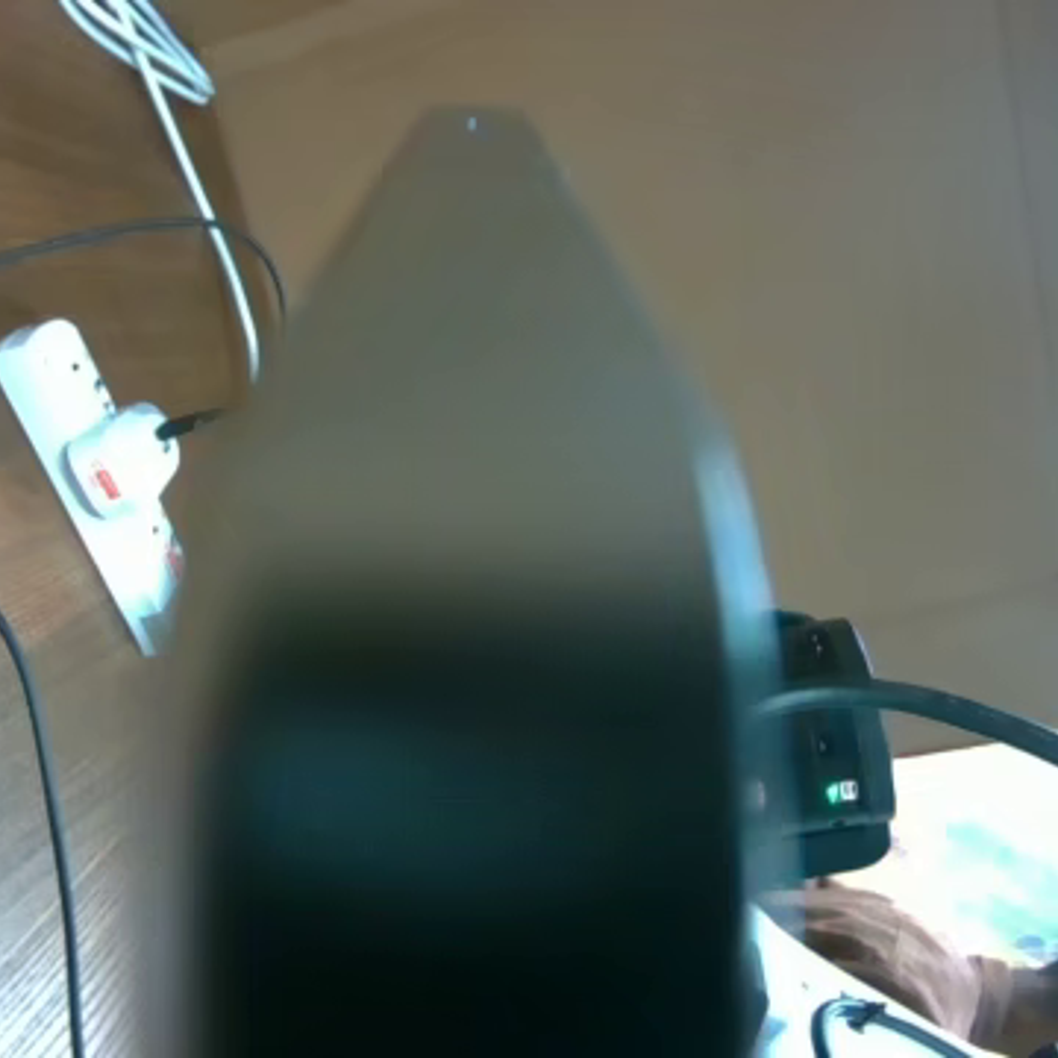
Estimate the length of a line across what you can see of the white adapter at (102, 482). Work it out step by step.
Real size: about 7.0 cm
Opposite edges: (61, 504), (176, 445)
Size in pixels = sqrt((176 - 61)^2 + (504 - 445)^2) = 129 px
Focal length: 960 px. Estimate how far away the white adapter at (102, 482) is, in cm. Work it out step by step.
Depth = focal length * real size / size in pixels = 960 * 7.0 / 129 = 52.1 cm
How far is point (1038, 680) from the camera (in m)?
0.845
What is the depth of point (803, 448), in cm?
81.2
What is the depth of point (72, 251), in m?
0.578
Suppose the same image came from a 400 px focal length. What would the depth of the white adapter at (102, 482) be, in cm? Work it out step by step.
Depth = focal length * real size / size in pixels = 400 * 7.0 / 129 = 21.7 cm
